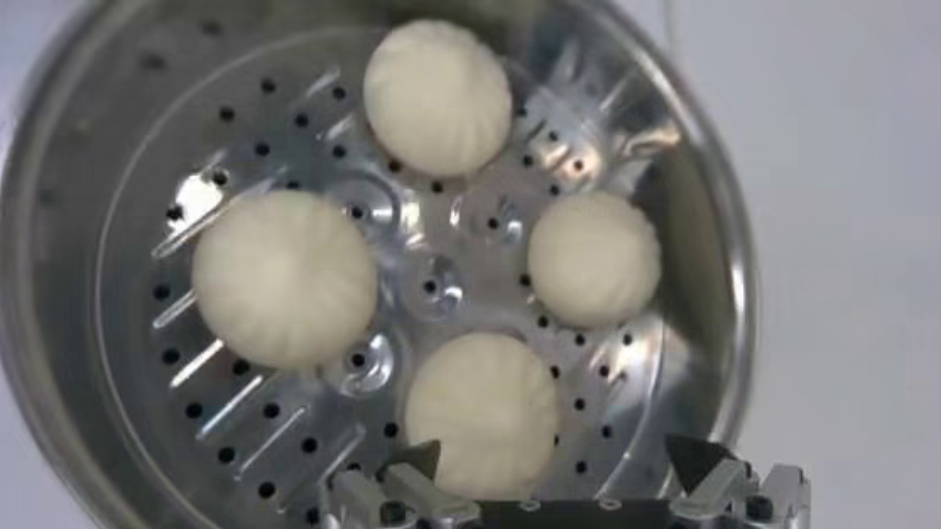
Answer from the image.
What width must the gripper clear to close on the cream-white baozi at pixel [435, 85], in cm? Something like 7.6cm.
